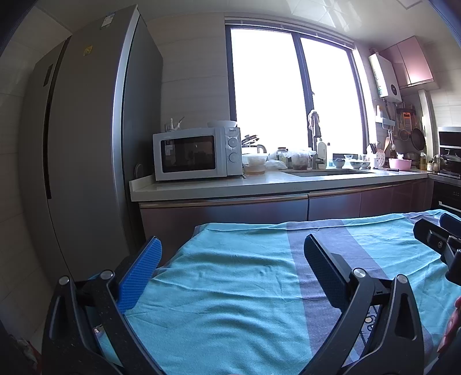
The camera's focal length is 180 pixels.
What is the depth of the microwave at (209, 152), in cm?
92.5
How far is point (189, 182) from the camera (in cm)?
86.3
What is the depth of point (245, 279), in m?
0.27
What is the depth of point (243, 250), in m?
0.36
